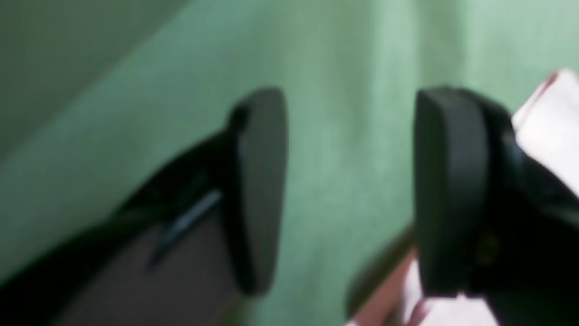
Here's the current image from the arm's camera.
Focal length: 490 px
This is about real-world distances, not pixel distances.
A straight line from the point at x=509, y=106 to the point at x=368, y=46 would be 7 cm long.
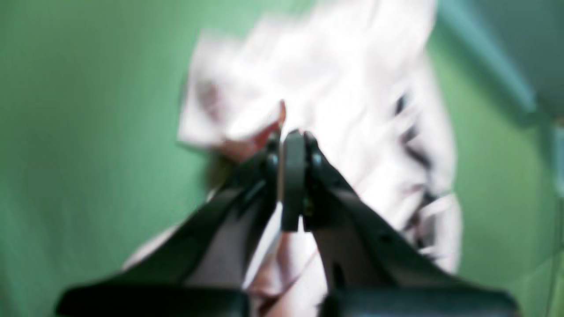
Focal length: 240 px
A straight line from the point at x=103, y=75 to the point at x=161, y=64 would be 4 cm long.
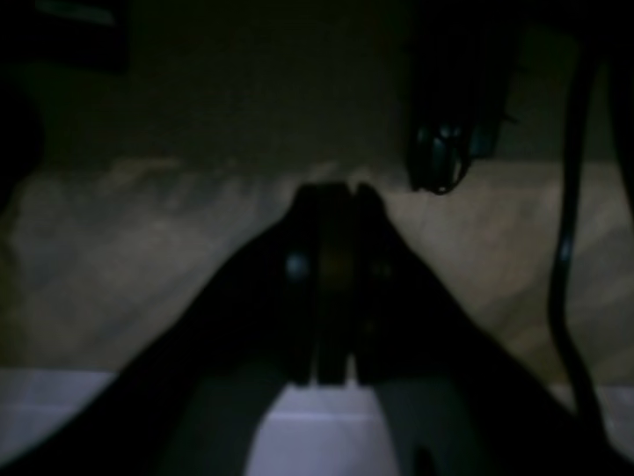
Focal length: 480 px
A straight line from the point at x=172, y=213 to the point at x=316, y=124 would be 24 cm long.
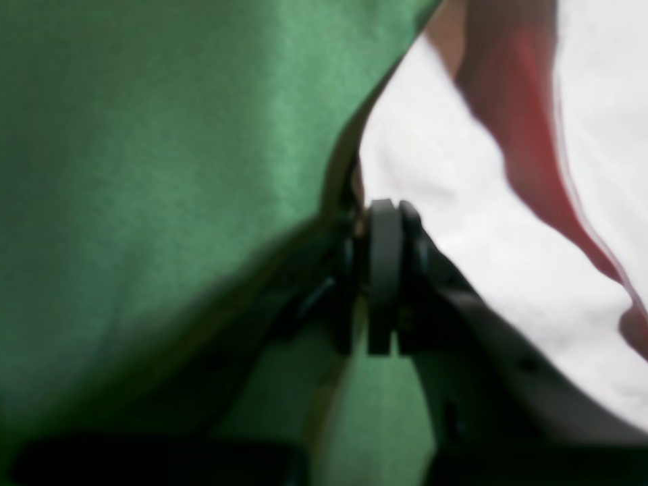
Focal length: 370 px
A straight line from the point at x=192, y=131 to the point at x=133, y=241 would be 3 cm long.
